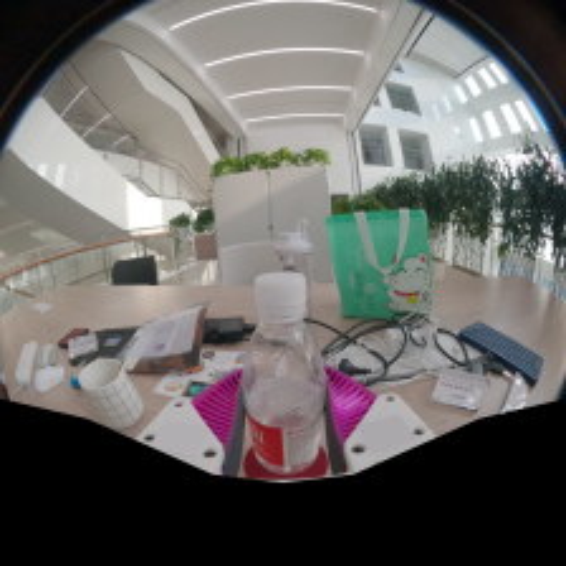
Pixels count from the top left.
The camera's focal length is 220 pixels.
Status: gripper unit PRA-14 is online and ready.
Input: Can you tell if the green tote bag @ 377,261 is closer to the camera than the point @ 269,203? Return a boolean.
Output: true
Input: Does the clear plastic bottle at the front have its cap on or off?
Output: Cap on
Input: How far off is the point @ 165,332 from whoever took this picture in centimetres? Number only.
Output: 43
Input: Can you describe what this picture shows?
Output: A wrist or gripper camera looks over a cluttered table with a plastic bottle, a green bag, a cup and cables, in a bright building with plants.
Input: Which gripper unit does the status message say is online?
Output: PRA-14
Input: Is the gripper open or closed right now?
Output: Open, around a bottle
